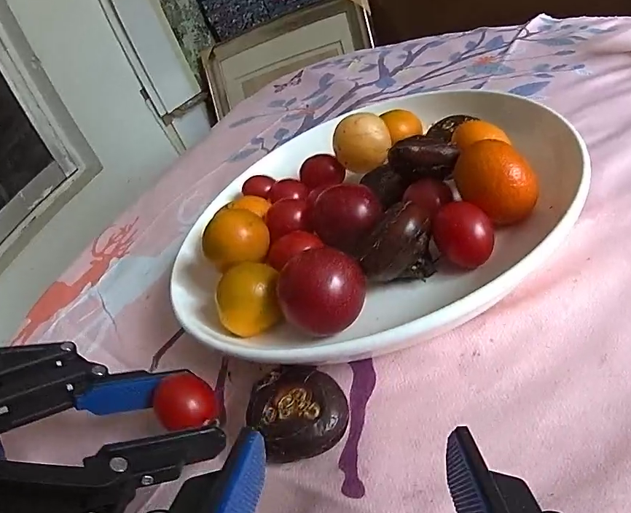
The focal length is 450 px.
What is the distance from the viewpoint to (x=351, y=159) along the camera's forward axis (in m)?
0.297

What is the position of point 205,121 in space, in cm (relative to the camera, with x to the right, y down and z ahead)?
(-42.6, -52.7, 165.1)

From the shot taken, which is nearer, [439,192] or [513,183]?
[513,183]

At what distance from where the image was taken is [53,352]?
197 millimetres

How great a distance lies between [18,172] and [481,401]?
1.489m

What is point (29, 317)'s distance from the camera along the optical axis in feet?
1.361

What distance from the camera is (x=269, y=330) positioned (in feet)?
0.745

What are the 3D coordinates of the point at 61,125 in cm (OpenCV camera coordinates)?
(-83.1, -45.5, 126.1)

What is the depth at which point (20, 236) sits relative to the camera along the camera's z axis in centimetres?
116.0

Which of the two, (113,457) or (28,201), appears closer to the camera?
(113,457)

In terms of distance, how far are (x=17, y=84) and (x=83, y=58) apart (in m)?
0.235

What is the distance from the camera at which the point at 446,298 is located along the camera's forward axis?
7.79 inches

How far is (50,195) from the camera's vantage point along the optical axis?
1.265 metres

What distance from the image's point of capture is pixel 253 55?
1.421 metres

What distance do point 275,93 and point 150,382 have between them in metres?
0.602

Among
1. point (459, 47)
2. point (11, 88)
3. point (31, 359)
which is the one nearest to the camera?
point (31, 359)

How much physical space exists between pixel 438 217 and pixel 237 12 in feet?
5.312

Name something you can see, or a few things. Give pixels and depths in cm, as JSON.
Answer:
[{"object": "dark fruit", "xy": [298, 413], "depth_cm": 16.9}]
